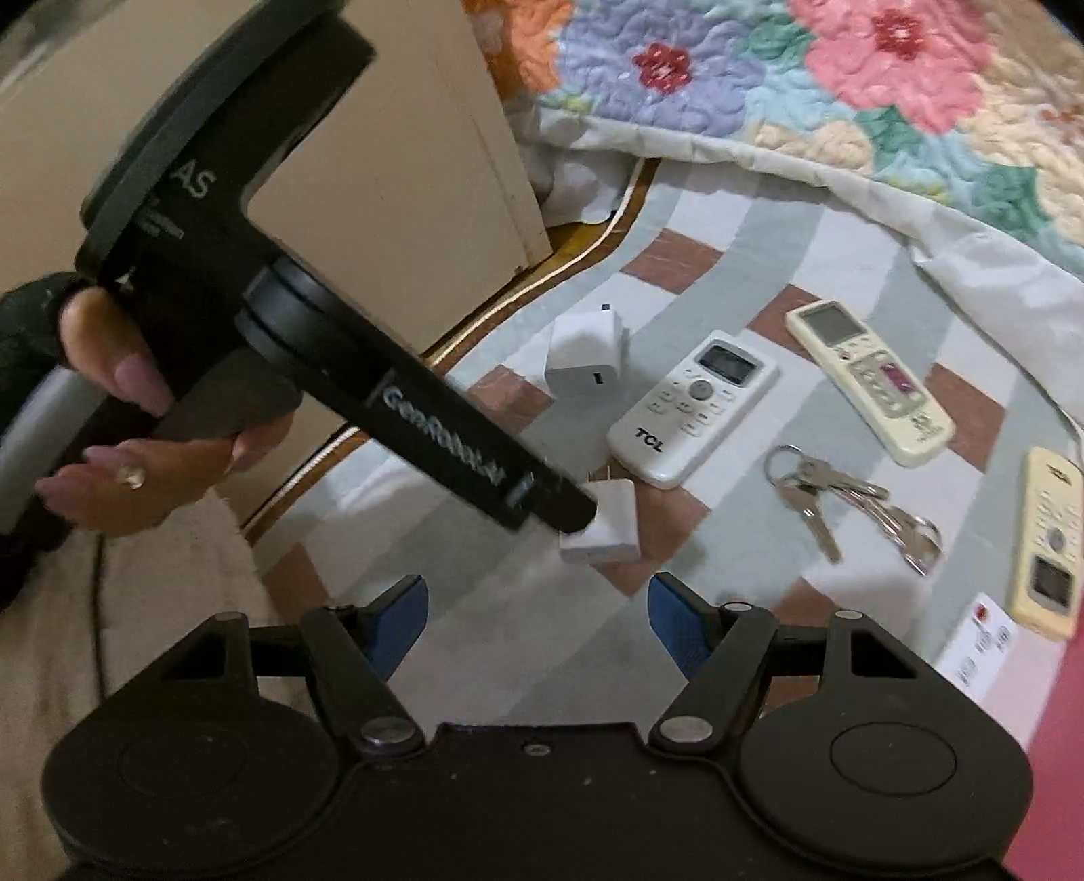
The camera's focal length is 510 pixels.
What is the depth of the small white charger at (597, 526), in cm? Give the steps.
True size ≈ 4.7 cm
Endpoints: (594, 481), (601, 565)
Size in pixels = √((601 − 594)² + (565 − 481)²) = 84 px
Distance from the camera = focal length × true size / size in pixels = 510 × 4.7 / 84 = 28.5 cm
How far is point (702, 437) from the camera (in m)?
0.286
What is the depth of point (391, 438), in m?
0.115
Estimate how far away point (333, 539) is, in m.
0.342
